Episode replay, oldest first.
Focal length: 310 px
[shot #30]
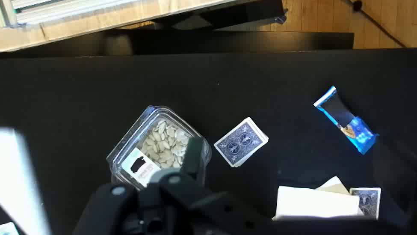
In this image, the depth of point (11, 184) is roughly 74.5 cm.
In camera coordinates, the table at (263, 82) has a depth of 61.1 cm.
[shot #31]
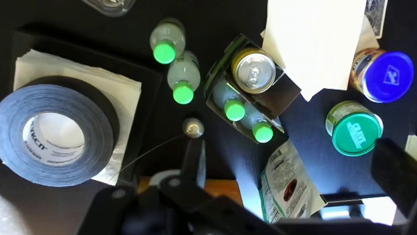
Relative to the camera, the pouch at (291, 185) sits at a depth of 51.5 cm.
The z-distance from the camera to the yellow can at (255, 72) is 41.6 cm.
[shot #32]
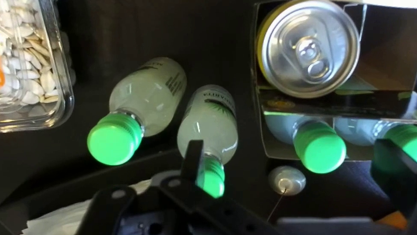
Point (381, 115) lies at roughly 17.6 cm from the camera.
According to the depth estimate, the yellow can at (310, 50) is 17.5 cm from the camera.
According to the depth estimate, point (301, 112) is 17.4 cm from the camera.
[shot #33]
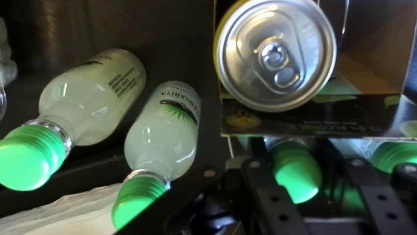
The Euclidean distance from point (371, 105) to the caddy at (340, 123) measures 3.4 cm.
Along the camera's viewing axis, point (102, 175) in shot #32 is 33.1 cm out.
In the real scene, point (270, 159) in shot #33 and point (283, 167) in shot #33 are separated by 1.1 cm, point to point.
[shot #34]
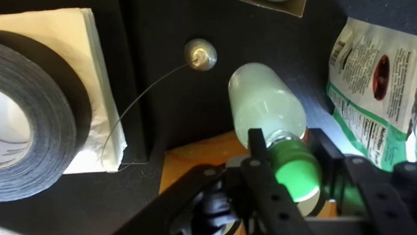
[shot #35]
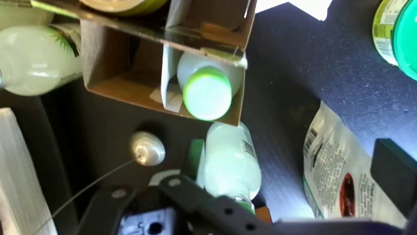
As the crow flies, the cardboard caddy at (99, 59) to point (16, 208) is 16.0 cm.
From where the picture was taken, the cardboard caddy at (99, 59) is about 23.8 cm away.
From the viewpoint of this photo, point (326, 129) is 30.1 cm away.
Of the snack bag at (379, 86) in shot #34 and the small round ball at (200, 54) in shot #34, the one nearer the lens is the snack bag.
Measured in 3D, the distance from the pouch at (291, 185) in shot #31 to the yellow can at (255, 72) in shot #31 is 21.3 cm.
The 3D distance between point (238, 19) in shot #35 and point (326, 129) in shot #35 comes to 13.9 cm.
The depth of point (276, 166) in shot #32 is 36.3 cm.
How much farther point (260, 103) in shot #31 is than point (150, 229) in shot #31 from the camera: 33.8 cm.
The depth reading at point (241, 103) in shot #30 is 62.7 cm.
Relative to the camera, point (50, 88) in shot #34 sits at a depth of 28.3 cm.
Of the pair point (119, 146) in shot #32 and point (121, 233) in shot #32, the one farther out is point (119, 146) in shot #32.
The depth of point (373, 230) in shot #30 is 8.9 cm.
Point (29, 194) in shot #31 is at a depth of 64.5 cm.
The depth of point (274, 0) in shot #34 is 27.9 cm.
